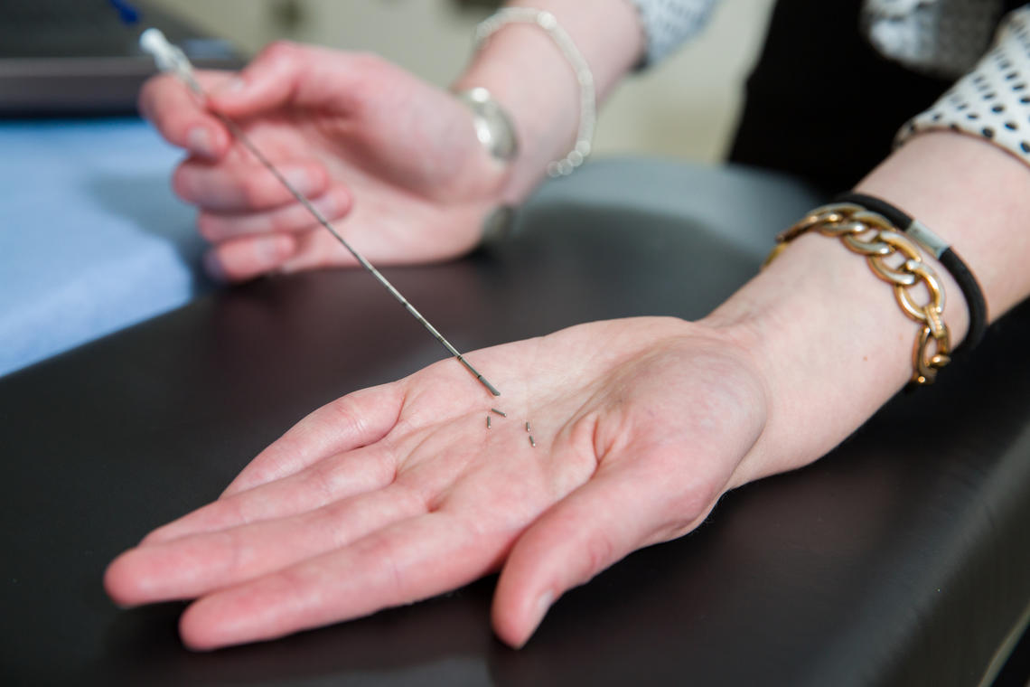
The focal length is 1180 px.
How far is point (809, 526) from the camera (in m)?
0.26
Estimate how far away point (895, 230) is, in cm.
31.1
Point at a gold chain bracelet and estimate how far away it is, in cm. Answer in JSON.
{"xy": [897, 275], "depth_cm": 30.6}
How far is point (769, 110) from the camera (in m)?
0.52
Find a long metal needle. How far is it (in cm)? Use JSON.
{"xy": [186, 75], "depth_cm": 38.7}
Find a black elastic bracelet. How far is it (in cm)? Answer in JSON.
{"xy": [941, 255], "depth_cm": 30.7}
